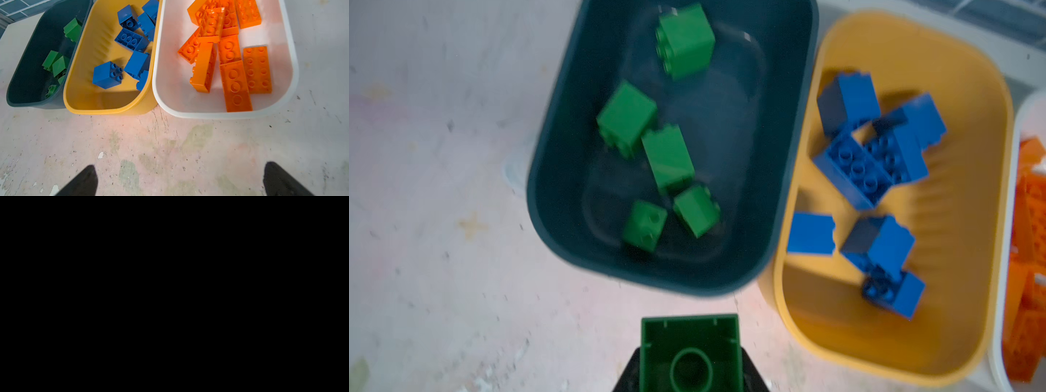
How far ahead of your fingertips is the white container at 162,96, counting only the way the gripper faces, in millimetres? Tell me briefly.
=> 121 millimetres from the fingertips.
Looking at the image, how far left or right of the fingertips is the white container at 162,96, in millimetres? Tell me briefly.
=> Roughly 17 millimetres to the left.
